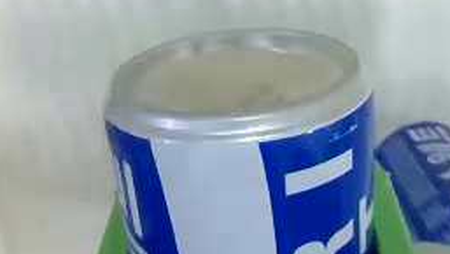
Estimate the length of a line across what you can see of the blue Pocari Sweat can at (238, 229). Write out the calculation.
Actual size: about 4.5 cm
Endpoints: (128, 230), (371, 228)
Size in the image = sqrt((371 - 128)^2 + (230 - 228)^2) = 243 px
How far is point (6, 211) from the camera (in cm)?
28.0
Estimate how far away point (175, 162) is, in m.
0.101
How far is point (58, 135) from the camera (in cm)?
27.1
